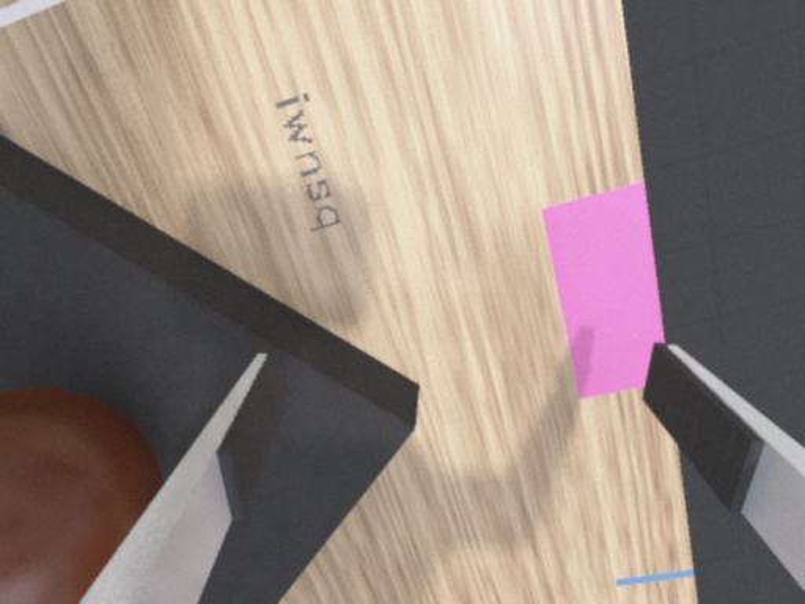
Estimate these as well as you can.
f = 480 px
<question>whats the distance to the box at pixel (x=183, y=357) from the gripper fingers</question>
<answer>around 7.1 cm</answer>
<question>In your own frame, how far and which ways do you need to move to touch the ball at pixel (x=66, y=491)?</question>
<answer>left 7.7 cm, down 1.2 cm and back 2.3 cm</answer>
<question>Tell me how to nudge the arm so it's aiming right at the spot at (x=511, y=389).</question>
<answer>right 1.9 cm and down 2.4 cm</answer>
